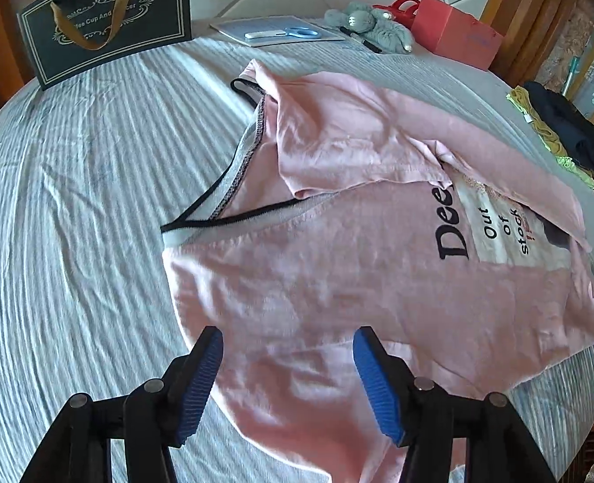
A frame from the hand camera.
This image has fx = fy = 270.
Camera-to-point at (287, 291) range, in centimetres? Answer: 15.8 cm
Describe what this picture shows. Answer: A partly folded pink garment with printed lettering lies on a bed with a striped, light-coloured cover, with two black and blue gripper fingers in front and a few items such as bags and a grey plush toy at the far edge.
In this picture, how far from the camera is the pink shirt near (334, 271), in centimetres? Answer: 16.8 cm
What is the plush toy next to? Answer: A red box or bag
